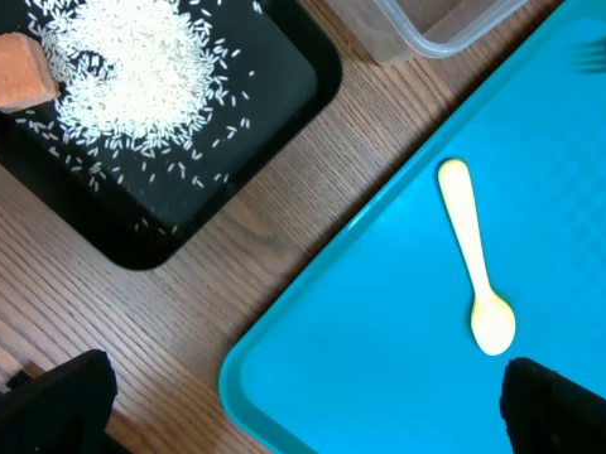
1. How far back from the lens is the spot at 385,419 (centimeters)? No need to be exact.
Approx. 33 centimeters
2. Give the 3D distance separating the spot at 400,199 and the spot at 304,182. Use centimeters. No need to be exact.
Approx. 7 centimeters
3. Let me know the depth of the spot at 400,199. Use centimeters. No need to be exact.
Approx. 30 centimeters
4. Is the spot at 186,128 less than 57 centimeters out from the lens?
Yes
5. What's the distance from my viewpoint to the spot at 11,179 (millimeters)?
Approx. 273 millimeters
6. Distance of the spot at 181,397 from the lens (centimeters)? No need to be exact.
Approx. 32 centimeters
